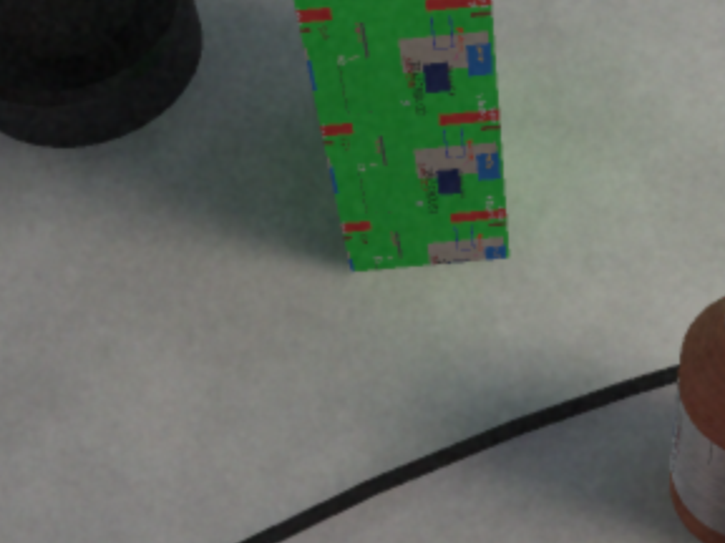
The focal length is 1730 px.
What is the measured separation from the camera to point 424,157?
1.977 ft

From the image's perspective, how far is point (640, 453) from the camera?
607mm

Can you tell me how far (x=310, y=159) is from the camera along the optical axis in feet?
2.28

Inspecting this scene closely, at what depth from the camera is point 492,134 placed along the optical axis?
1.946ft

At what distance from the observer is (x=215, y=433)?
631mm

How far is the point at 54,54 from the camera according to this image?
2.262 feet
